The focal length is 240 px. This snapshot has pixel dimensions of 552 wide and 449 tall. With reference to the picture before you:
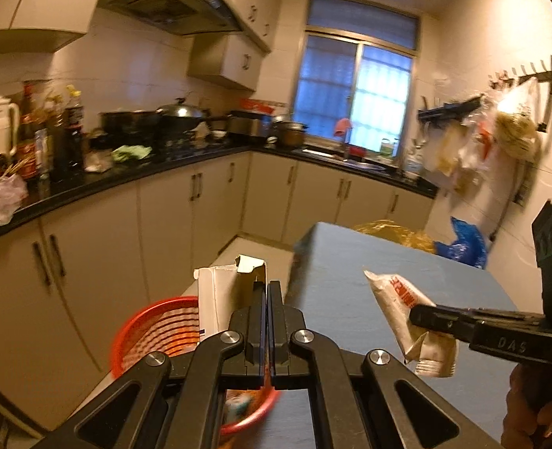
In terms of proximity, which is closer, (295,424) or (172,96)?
(295,424)

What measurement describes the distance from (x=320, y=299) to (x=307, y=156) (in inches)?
56.67

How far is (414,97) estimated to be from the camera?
1760mm

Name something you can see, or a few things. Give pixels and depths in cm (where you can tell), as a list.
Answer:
- yellow bag [393, 233]: 115.3 cm
- white cardboard medicine box [218, 297]: 11.9 cm
- black counter [110, 180]: 58.3 cm
- wrapper [397, 306]: 17.5 cm
- red mesh basket [153, 332]

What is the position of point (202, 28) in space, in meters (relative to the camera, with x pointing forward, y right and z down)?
(1.044, -0.425, -1.186)

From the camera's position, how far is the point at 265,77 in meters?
2.01

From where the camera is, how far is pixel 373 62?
6.061 ft

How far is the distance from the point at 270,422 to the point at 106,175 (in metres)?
0.72

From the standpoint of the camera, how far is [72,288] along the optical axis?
1.649ft

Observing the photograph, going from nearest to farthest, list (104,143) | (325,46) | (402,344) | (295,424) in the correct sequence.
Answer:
(402,344) → (295,424) → (104,143) → (325,46)

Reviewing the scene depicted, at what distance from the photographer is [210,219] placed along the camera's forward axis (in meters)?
1.39

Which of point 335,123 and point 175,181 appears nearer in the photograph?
point 175,181

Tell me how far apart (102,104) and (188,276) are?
3.516ft

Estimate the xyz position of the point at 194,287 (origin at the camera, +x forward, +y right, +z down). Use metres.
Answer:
(1.350, -0.487, 0.379)

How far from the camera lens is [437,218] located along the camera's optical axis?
1.43m

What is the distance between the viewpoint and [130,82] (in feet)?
3.28

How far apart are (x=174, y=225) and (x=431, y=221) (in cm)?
168.4

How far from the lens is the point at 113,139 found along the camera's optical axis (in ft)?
2.76
